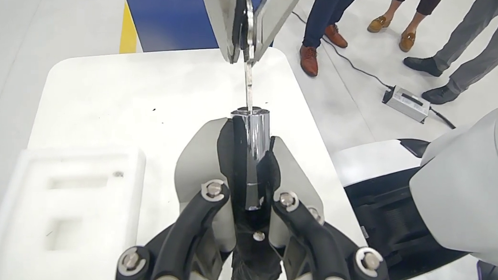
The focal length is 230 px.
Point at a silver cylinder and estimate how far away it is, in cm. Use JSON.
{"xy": [253, 125], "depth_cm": 10.3}
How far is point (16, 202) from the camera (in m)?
0.34
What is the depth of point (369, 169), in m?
0.81
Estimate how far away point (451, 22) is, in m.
2.12
